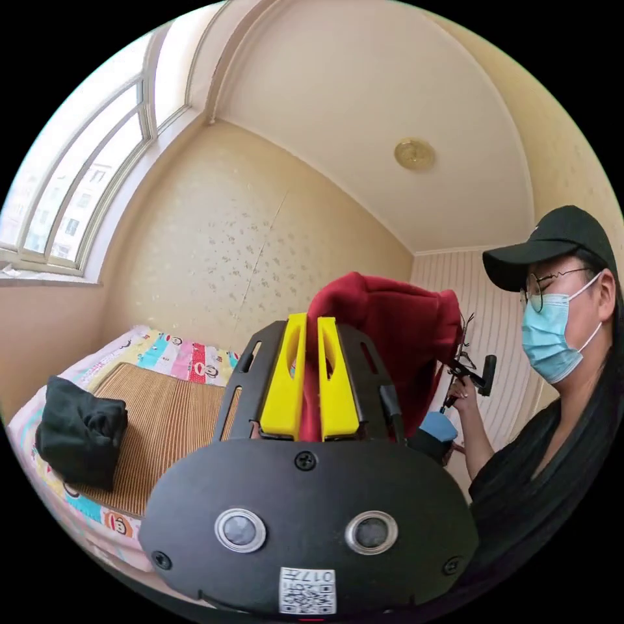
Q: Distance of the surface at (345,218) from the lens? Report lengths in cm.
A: around 232.1 centimetres
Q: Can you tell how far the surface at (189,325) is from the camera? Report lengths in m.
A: around 1.541 metres
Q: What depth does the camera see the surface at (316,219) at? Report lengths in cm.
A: around 209.5 centimetres
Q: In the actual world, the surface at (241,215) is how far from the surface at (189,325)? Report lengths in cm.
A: around 124.1 centimetres
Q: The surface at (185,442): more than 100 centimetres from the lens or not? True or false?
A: false
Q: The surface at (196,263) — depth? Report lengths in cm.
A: around 151.3 centimetres
